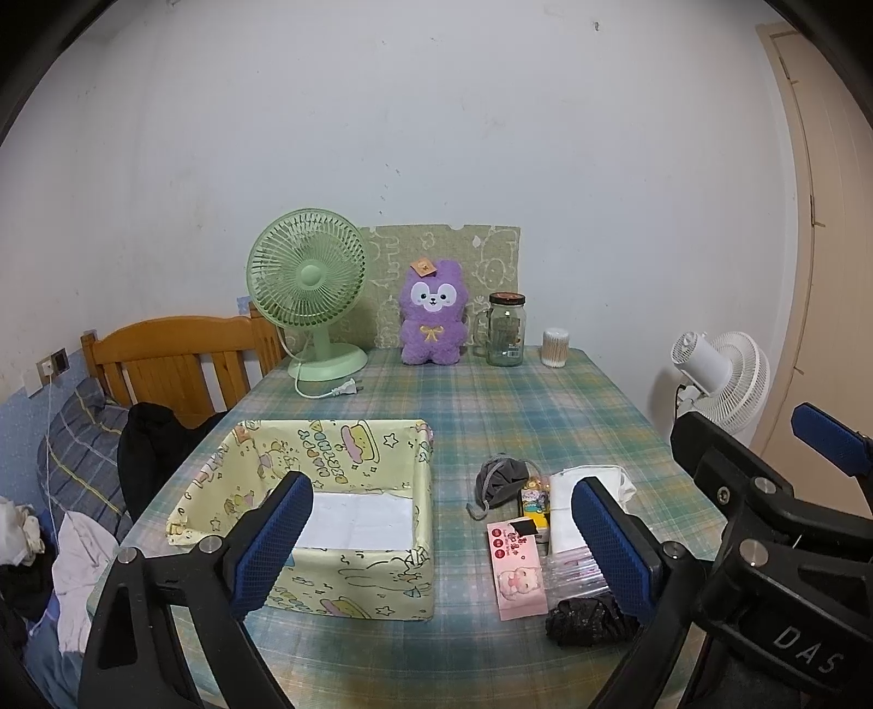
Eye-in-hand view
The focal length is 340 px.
In a mirror-image copy of this photo, is the green desk fan at (307, 262) to the right or left of the grey drawstring pouch?
=> Right
Relative to the grey drawstring pouch, does the green desk fan at (307, 262) belong to the foreground or the background of the shot?
=> The background
Rotate this picture by 180°. Which side is the grey drawstring pouch on relative to the white fan at (729, 370), left or right?
=> Right
Nudge the green desk fan at (307, 262) a little leftward in the picture: are the white fan at (729, 370) and the green desk fan at (307, 262) then closer together or further apart?
=> Further apart
If the camera's far clipping plane were pulled steadily inward, which of the white fan at (729, 370) or the grey drawstring pouch would get clipped first?
=> The white fan
